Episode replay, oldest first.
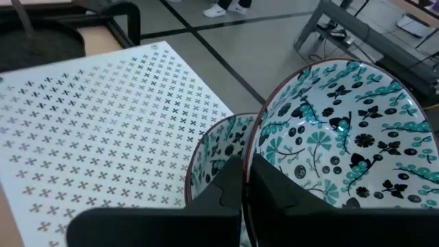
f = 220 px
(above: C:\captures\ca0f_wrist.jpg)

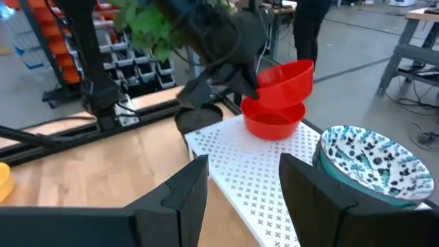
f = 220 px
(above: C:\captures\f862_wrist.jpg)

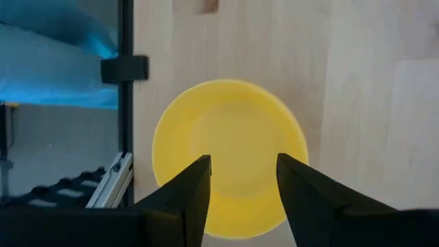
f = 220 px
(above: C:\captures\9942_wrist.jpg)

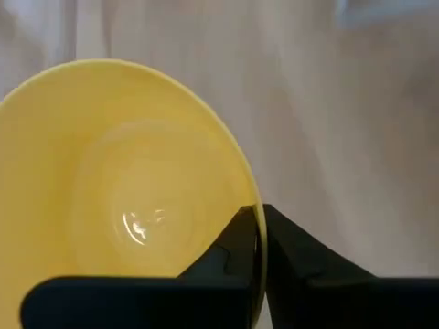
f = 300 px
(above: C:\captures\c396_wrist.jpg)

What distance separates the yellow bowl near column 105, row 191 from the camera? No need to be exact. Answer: 149 millimetres
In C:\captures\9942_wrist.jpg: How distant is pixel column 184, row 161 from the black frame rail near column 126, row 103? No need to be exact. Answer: 92 millimetres
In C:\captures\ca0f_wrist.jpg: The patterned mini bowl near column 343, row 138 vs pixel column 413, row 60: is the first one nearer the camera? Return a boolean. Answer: True
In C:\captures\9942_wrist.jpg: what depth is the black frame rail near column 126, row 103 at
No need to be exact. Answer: 232 millimetres
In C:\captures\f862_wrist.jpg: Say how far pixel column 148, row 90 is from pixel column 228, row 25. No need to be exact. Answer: 2216 millimetres
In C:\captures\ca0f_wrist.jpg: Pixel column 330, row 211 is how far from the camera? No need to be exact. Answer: 38 millimetres
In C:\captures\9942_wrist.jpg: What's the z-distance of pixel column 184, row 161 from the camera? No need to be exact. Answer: 198 millimetres
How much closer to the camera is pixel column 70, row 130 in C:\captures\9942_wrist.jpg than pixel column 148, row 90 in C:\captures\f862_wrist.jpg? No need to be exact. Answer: 1086 millimetres
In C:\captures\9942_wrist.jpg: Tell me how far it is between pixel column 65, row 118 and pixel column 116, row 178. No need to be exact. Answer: 1282 millimetres
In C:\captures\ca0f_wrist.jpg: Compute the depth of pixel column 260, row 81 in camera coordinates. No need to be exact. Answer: 1890 millimetres
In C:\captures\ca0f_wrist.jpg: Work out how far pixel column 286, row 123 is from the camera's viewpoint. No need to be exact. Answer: 157 millimetres
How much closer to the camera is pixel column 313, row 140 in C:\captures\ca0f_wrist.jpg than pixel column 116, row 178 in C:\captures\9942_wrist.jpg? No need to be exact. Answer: 56 millimetres
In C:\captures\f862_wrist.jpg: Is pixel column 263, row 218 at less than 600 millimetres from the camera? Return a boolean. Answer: True
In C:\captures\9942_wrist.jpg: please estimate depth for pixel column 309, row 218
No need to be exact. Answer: 74 millimetres
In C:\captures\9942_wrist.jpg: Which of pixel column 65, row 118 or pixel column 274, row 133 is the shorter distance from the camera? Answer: Pixel column 274, row 133
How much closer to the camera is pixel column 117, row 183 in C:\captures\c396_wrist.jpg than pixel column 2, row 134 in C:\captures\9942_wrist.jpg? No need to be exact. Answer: 1254 millimetres
